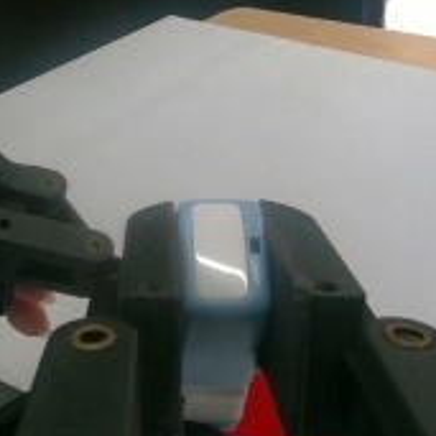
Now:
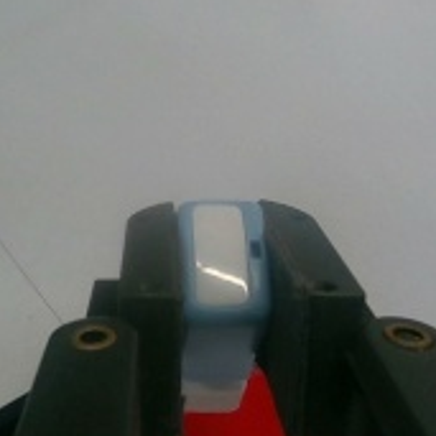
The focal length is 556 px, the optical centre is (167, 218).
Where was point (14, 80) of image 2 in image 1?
[90, 176]
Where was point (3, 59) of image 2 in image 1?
[79, 162]
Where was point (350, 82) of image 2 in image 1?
[365, 154]
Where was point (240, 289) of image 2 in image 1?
moved
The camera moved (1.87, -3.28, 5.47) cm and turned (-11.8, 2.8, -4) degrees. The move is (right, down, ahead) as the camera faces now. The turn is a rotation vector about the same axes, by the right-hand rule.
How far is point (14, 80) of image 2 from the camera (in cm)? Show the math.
Match in image 1: (90, 176)
Lens distortion: small
Without the rotation = (90, 176) rotated by (11.8, -2.8, 4) degrees = (66, 50)
Disparity in x = 66 - 14 = 52 px
Pixels from centre = 66 - 167 = -101 px
Depth = (focal length * move right - pixels from centre * move ahead) / disparity = (556 * 1.87 - (-101) * 5.47) / 52 = (1039.72 - (-552.47)) / 52 = 1592.19 / 52 = 30.6 cm
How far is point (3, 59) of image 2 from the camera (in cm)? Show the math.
Match in image 1: (79, 162)
Lens distortion: small
Without the rotation = (79, 162) rotated by (11.8, -2.8, 4) degrees = (55, 34)
Disparity in x = 55 - 3 = 52 px
Pixels from centre = 55 - 167 = -112 px
Depth = (focal length * move right - pixels from centre * move ahead) / disparity = (556 * 1.87 - (-112) * 5.47) / 52 = (1039.72 - (-612.64)) / 52 = 1652.36 / 52 = 31.8 cm
